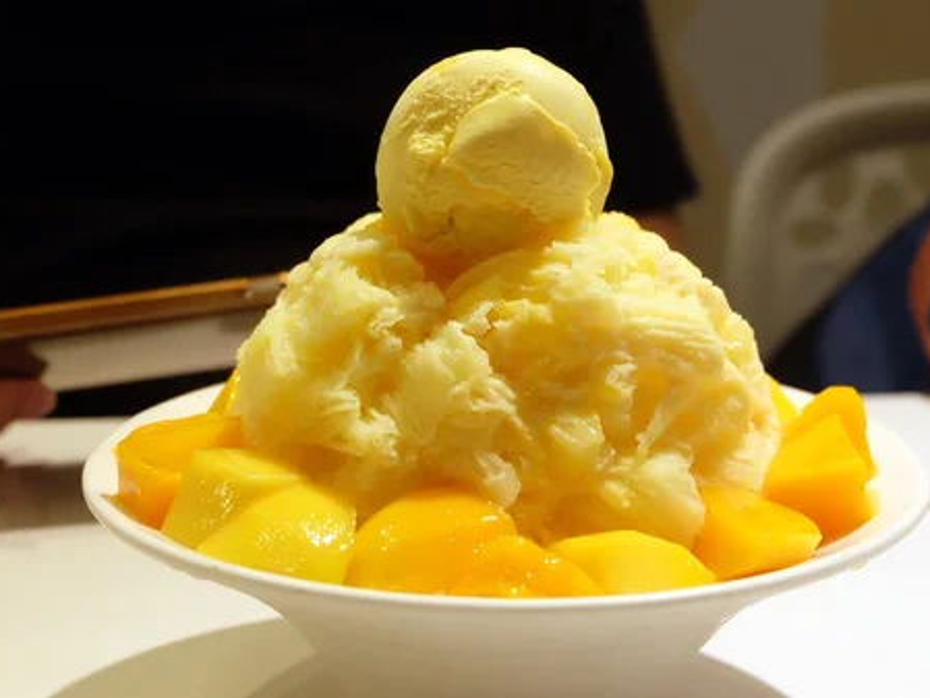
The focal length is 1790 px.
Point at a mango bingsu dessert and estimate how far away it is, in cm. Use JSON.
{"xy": [502, 386], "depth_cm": 45.3}
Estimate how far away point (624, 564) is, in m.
0.42
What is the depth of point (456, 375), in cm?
44.8
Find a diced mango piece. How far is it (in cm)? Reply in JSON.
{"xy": [425, 541], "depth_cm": 42.3}
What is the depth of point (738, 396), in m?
0.48
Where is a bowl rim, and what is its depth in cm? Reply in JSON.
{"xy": [479, 603], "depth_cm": 39.6}
